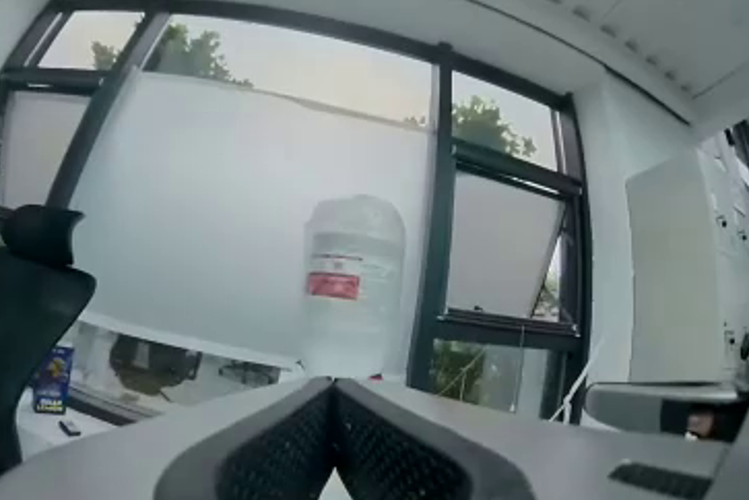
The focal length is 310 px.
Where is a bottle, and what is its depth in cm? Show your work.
Pixel: (355, 236)
Edges: (303, 283), (400, 288)
Span in pixels = sqrt((400 - 303)**2 + (288 - 283)**2) = 97 px
Physical span ~ 23.1 cm
Depth = focal length * physical span / span in pixels = 310 * 23.1 / 97 = 73.8 cm
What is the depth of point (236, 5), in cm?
152.2
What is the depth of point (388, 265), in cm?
72.4
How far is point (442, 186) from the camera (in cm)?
134.8
